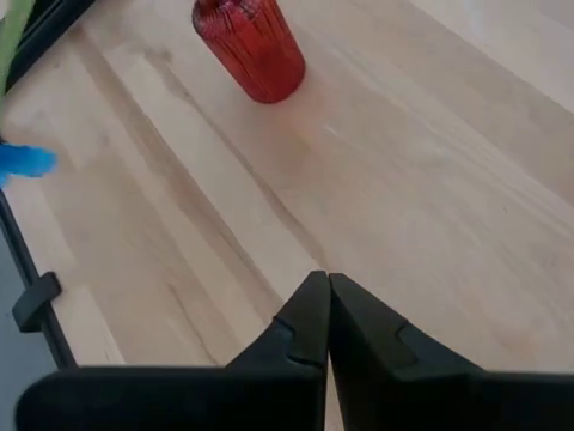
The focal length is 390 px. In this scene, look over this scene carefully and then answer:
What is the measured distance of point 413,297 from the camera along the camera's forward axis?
0.262 metres

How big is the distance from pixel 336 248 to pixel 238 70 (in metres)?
0.150

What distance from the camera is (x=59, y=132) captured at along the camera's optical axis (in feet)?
1.397

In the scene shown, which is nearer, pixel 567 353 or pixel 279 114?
pixel 567 353

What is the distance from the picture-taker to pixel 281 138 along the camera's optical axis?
0.327 meters

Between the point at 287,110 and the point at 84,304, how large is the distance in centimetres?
25.4

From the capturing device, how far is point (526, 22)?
281 millimetres

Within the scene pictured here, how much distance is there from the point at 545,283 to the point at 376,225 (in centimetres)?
11.2

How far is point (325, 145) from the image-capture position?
0.311 m

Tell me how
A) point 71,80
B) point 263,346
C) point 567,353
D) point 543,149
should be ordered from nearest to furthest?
point 263,346 < point 567,353 < point 543,149 < point 71,80

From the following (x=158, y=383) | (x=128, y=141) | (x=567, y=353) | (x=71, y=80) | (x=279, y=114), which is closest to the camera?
(x=158, y=383)

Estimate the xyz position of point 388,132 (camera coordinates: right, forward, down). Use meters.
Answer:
(0.078, 0.297, -0.064)

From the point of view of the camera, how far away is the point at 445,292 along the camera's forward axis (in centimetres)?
25.6

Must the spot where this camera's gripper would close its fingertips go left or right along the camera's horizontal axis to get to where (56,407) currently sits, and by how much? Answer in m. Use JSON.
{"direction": "left", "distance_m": 0.034}

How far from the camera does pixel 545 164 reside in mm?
254

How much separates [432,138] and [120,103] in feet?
1.019

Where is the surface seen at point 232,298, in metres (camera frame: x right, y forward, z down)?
(-0.043, 0.306, 0.065)

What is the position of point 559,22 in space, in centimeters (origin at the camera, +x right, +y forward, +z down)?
(19.6, 27.3, -13.9)

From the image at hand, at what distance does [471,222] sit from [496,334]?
0.242 ft

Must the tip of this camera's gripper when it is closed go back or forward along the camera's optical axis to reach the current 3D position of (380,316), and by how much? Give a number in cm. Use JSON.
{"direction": "back", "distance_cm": 3.3}

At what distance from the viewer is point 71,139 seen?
41.6 cm

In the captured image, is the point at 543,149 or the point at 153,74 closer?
the point at 543,149

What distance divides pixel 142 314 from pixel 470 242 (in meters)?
0.265

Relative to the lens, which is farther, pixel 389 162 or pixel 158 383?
pixel 389 162

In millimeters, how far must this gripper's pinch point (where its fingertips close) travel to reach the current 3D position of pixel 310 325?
38

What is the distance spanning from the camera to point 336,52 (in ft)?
1.081

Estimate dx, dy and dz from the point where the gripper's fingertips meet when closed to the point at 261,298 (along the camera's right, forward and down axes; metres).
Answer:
(-0.032, 0.189, 0.045)
